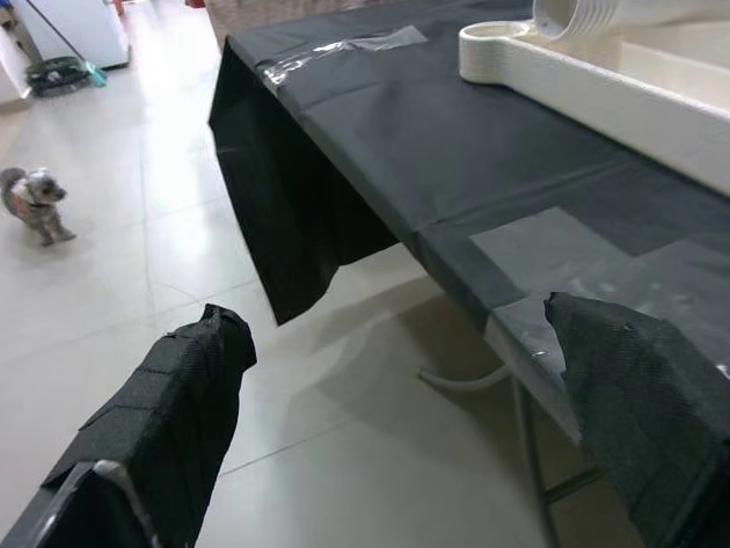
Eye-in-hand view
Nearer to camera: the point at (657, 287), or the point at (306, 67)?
point at (657, 287)
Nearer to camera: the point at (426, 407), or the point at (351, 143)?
point at (351, 143)
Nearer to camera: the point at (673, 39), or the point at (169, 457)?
point at (169, 457)
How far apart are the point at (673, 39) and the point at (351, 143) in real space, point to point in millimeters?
248
